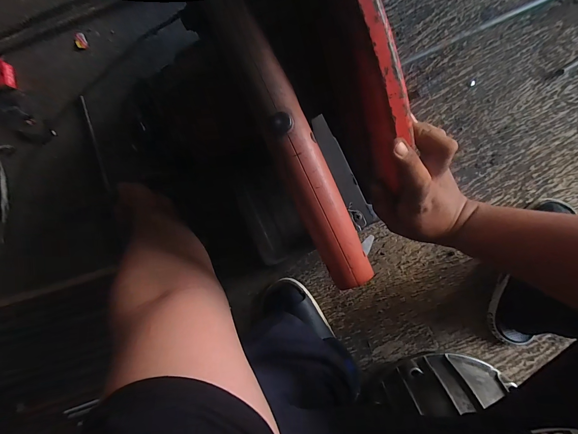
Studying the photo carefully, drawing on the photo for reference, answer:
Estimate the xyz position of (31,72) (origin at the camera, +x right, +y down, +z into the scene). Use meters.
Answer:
(-0.552, -0.309, 0.628)

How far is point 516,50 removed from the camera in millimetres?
548

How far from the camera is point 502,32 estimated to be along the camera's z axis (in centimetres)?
55.1

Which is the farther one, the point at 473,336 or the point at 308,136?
the point at 473,336

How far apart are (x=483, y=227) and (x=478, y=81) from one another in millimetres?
416

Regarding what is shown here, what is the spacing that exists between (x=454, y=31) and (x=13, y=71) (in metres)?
0.909

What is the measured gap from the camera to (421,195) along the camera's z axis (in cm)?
25.6

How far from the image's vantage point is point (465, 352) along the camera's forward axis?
565 mm

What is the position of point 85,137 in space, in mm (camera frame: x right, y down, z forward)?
(-433, -168, 625)

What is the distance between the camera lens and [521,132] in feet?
1.809

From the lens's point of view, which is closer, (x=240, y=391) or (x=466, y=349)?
(x=240, y=391)

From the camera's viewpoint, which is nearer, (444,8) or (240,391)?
(240,391)

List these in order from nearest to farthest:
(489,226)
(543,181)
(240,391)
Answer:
(240,391), (489,226), (543,181)

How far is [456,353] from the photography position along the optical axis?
0.566 m

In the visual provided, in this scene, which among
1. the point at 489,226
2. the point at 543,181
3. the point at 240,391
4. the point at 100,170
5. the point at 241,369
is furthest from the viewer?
the point at 100,170

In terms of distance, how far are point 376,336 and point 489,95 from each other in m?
0.511

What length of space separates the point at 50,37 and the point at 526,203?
1026mm

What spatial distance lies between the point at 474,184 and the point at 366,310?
1.049ft

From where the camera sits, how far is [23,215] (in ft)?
2.256

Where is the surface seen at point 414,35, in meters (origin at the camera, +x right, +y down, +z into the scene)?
(0.245, -0.351, 0.570)

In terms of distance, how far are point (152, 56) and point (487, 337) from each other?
2.954ft

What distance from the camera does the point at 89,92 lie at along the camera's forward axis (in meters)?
0.625

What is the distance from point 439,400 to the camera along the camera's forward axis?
48.4 centimetres
